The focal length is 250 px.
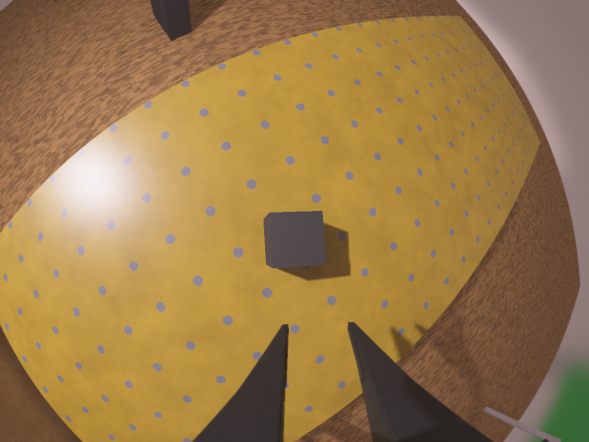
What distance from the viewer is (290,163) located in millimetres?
312

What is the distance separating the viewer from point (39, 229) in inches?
8.60

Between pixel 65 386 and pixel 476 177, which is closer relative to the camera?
pixel 65 386

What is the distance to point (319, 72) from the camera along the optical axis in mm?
339

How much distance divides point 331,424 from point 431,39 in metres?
1.881

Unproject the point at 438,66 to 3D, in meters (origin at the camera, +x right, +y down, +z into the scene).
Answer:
(0.320, -0.343, 0.419)

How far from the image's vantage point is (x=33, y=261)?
0.211 meters

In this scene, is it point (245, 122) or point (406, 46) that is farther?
point (406, 46)

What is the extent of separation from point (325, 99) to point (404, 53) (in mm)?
248

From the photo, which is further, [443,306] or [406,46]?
[406,46]

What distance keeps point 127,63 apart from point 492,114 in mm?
1859

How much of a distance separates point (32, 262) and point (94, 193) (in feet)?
0.499

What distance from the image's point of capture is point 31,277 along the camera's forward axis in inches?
8.16

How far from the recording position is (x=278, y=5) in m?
1.416

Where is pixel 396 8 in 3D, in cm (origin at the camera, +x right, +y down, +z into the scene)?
(103.3, -215.6, 174.7)

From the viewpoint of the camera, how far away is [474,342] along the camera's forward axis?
152.9 cm

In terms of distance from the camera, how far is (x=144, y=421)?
0.741 feet

